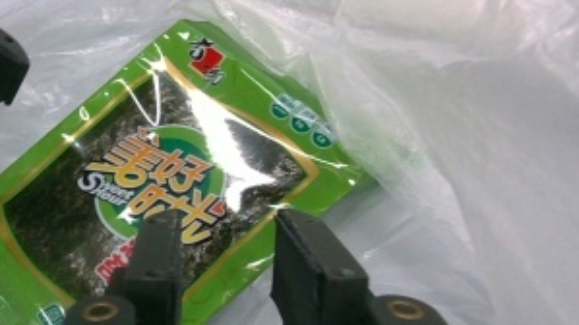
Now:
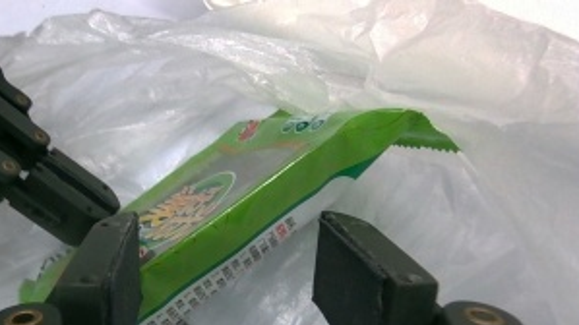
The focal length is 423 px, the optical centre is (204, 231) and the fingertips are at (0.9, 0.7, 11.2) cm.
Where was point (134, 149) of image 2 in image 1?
[82, 80]
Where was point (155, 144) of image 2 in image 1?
[106, 73]
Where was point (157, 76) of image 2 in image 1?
out of view
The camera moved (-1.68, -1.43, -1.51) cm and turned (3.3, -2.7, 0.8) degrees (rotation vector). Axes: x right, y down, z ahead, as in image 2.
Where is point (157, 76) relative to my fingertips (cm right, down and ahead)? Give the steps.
Match in image 1: out of view, so can't triangulate
Depth by eye ≈ 21.9 cm
Right of the camera = (x - centre x) × depth / focal length = (157 - 204) × 21.9 / 423 = -2.4 cm
Down from the camera = (y - centre y) × depth / focal length = (76 - 231) × 21.9 / 423 = -8.0 cm
Offset = (right, down, depth) - fingertips = (-2.4, -8.0, 21.9) - (0.9, 0.7, 11.2) = (-3.3, -8.7, 10.7) cm
Is that point where the fingertips would close? no
